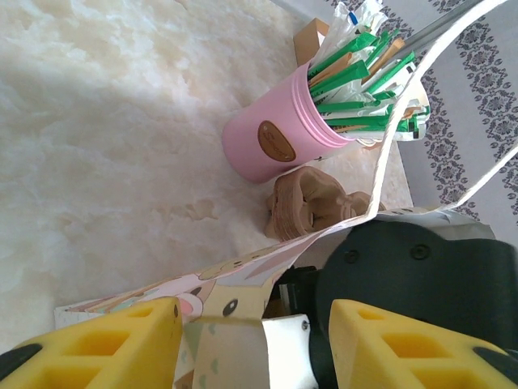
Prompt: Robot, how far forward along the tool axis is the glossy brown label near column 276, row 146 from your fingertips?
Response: Approximately 11.6 in

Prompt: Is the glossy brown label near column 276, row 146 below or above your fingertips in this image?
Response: Above

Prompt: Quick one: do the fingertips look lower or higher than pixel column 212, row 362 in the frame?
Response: Higher

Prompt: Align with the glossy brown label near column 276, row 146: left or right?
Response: Right

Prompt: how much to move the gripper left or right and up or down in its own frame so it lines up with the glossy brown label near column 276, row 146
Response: 0.9 in right and 1.5 in down

